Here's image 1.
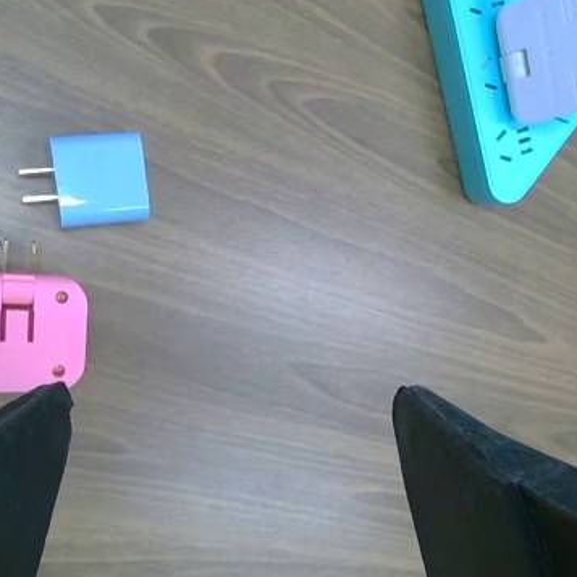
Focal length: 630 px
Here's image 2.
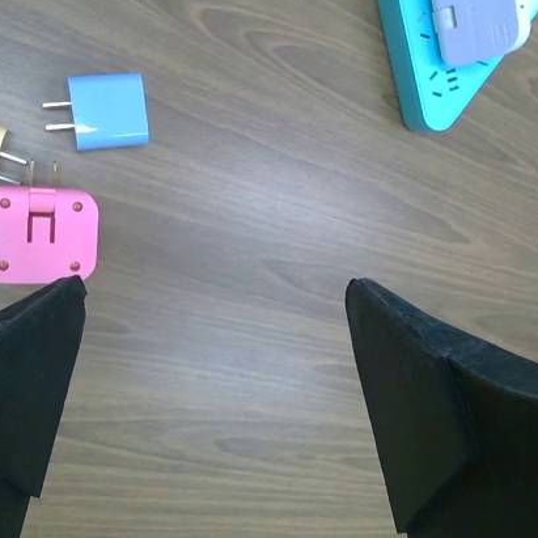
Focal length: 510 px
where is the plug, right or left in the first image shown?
left
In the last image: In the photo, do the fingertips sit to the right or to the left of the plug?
right
